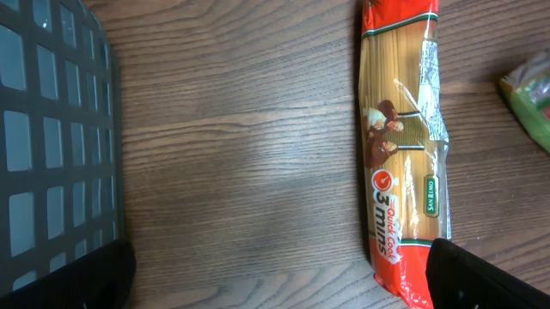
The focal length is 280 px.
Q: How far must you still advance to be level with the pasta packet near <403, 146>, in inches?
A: Looks like 5.2 inches.
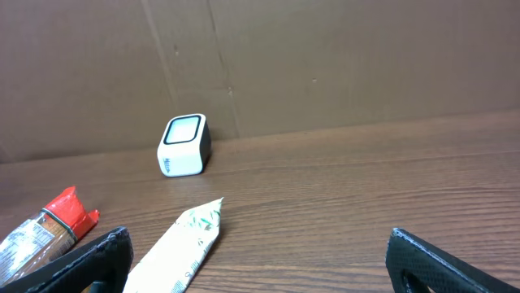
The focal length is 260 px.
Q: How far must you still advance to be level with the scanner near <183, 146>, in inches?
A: Looks like 15.5 inches.
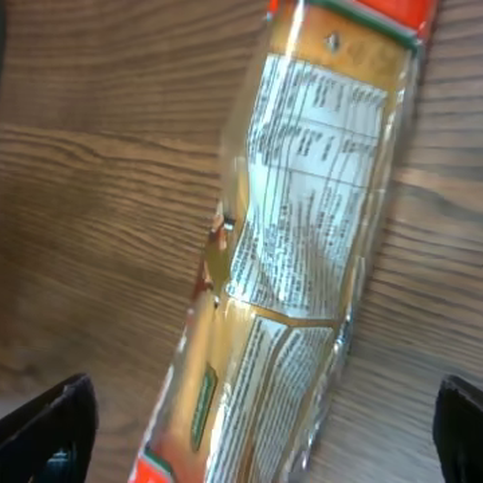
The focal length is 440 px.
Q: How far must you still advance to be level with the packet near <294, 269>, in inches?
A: Looks like 2.4 inches.
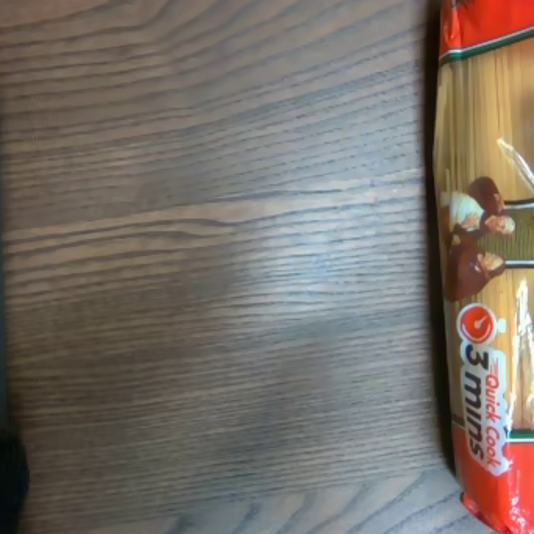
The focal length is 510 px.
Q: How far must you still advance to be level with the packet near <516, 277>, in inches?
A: Looks like 5.2 inches.
